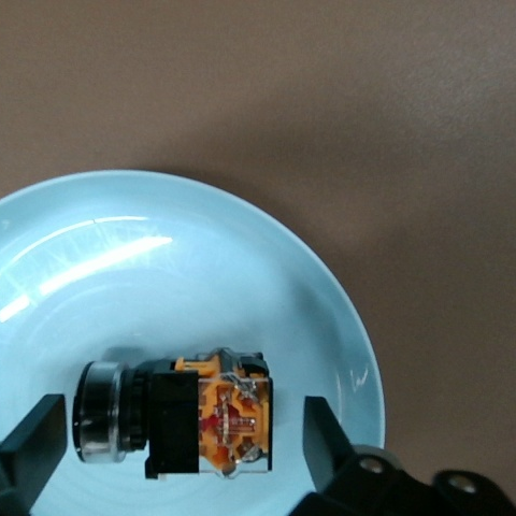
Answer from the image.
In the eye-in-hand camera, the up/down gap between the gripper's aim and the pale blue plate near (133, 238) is 72 mm up.
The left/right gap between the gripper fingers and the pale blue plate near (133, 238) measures 18 mm to the left.
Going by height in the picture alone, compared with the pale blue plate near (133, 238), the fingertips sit lower.
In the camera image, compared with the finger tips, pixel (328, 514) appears lower.
